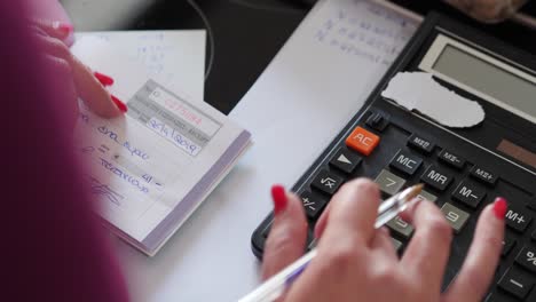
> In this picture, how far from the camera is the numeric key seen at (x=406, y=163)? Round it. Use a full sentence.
Judging by eye, the numeric key seen at (x=406, y=163) is 59 cm from the camera.
